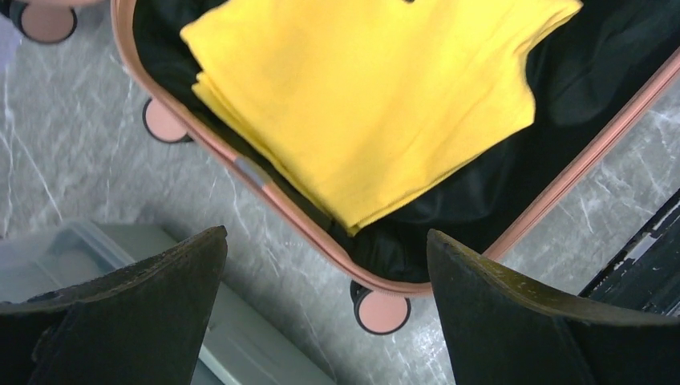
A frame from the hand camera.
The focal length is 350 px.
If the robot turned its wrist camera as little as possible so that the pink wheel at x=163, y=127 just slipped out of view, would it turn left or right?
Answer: right
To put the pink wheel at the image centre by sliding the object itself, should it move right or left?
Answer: right
